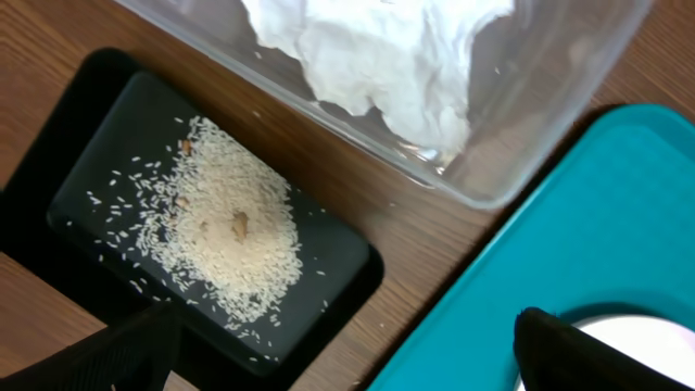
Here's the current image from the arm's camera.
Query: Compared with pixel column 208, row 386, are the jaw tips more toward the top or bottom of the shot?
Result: top
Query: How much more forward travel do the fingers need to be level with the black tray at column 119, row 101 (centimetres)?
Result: about 22.3 cm
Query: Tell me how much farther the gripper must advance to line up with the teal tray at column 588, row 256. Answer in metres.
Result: about 0.180 m
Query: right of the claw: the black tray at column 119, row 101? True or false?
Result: false
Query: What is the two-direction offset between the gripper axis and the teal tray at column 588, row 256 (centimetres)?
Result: right 20.7 cm, down 10.8 cm
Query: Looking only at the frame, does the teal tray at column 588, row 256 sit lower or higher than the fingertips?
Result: higher
